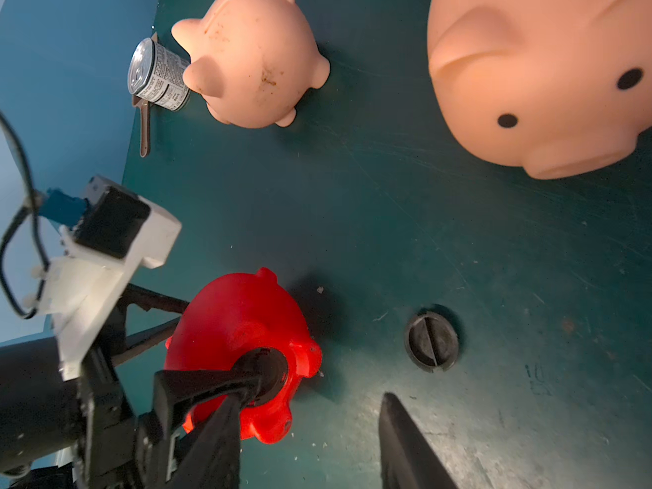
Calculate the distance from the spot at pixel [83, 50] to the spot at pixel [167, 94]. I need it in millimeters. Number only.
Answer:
230
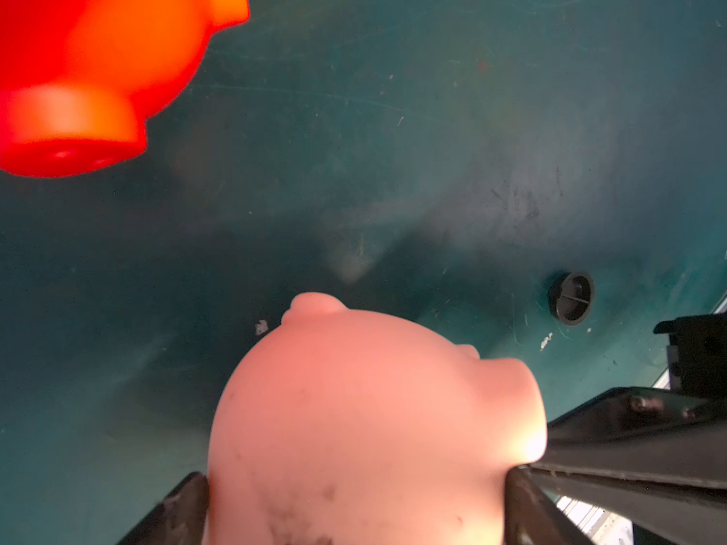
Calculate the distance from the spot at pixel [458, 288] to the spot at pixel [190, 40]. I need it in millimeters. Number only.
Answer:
157
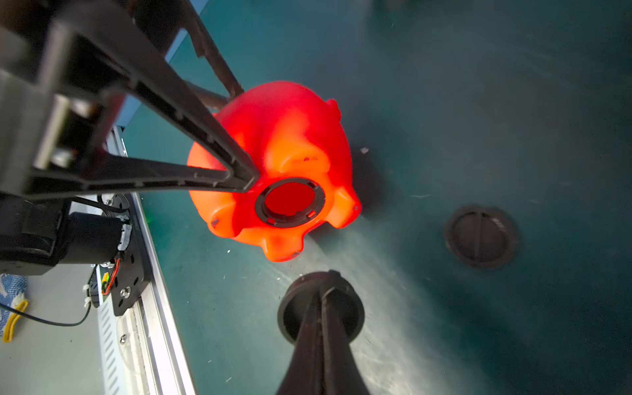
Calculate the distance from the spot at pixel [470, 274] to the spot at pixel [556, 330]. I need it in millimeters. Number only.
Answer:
41
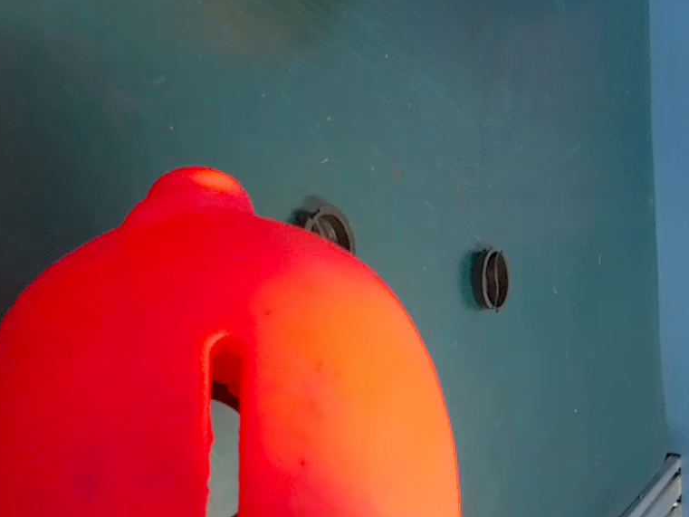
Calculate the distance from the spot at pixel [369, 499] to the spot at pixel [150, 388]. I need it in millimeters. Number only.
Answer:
34
